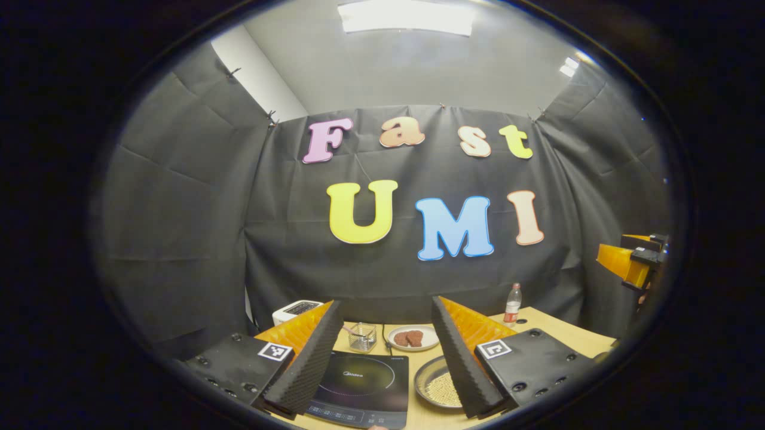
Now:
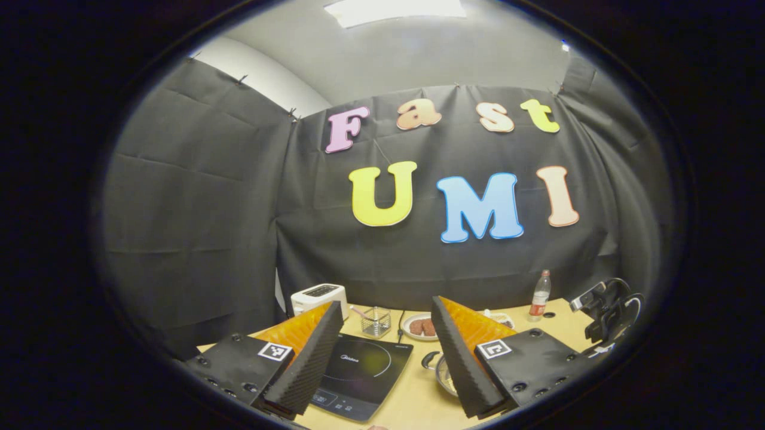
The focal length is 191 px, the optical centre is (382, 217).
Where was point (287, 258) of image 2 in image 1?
[257, 273]
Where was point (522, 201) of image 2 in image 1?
[493, 223]
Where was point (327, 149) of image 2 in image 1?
[305, 159]
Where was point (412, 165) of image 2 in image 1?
[393, 184]
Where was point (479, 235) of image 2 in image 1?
[453, 253]
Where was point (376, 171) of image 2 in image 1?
[356, 187]
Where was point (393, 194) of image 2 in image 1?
[373, 213]
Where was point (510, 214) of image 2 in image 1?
[482, 234]
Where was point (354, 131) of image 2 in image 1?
[335, 143]
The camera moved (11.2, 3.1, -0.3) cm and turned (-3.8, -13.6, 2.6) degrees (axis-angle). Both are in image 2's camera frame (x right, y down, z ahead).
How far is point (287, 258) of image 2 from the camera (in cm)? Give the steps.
In image 1: (257, 273)
Lens distortion: too large to triangulate
Depth by eye ≈ 103.7 cm
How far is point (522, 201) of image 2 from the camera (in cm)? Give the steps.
In image 1: (493, 223)
Lens distortion: too large to triangulate
Depth by eye ≈ 70.3 cm
